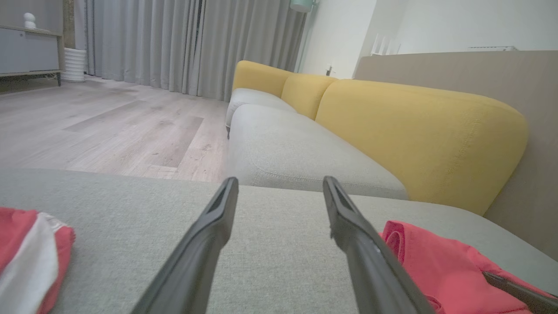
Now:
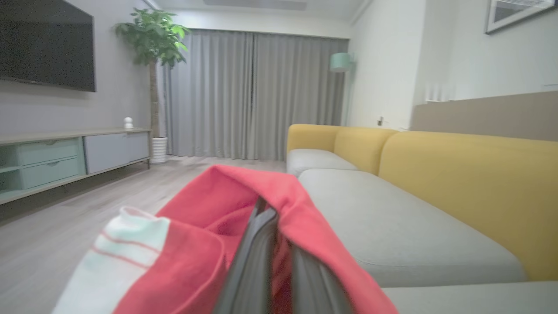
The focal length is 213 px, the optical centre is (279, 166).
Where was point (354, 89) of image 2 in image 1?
[311, 34]
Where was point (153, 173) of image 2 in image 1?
[64, 91]
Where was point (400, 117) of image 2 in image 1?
[347, 68]
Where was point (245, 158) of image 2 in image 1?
[185, 92]
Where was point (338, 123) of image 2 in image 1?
[291, 69]
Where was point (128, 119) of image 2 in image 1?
[29, 16]
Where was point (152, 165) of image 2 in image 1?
[64, 82]
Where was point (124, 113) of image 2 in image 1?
[27, 9]
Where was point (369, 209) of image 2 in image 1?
[289, 135]
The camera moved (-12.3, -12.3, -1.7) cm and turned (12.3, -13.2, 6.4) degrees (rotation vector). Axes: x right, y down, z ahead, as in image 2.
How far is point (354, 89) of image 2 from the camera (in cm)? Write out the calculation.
Same point in image 1: (311, 34)
Lens distortion: small
With the camera's turn undone = (311, 34) rotated by (-12.3, 13.2, -6.4) degrees = (346, 81)
Shift in x = 346 - 354 = -8 px, too small to triangulate
Estimated depth ≈ 305.3 cm
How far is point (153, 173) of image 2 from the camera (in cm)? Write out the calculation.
Same point in image 1: (64, 91)
Lens distortion: too large to triangulate
Estimated depth ≈ 244.9 cm
